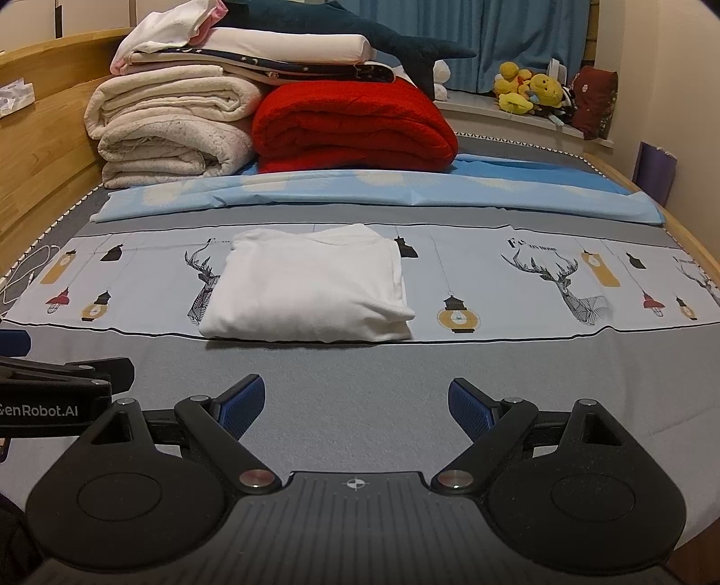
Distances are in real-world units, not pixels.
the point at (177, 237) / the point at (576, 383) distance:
77.6 cm.
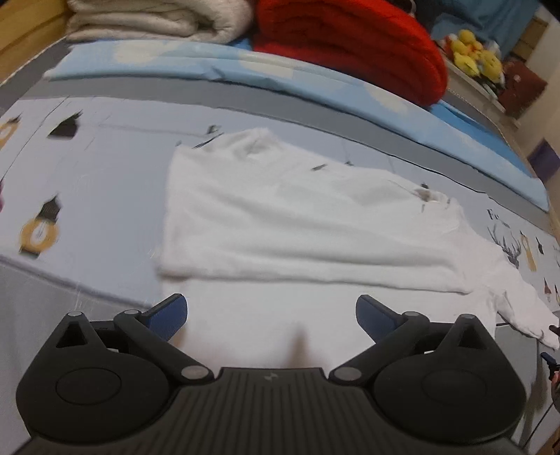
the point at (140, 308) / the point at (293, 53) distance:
62.8 cm.
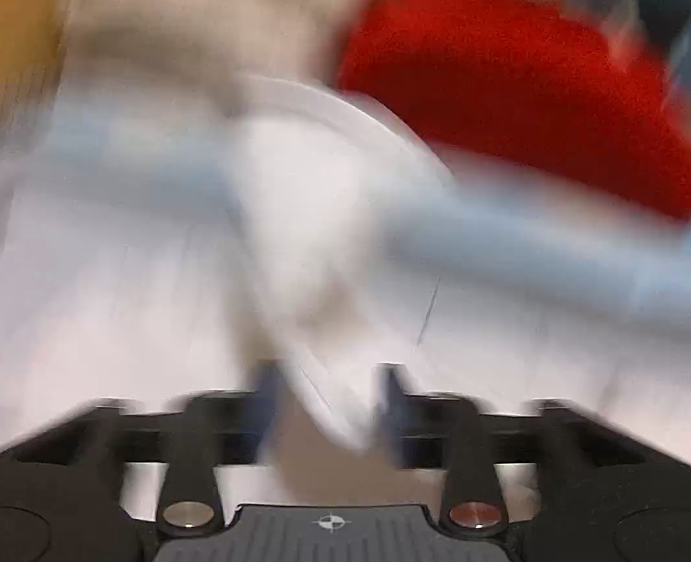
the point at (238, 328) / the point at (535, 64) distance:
47.7 cm.
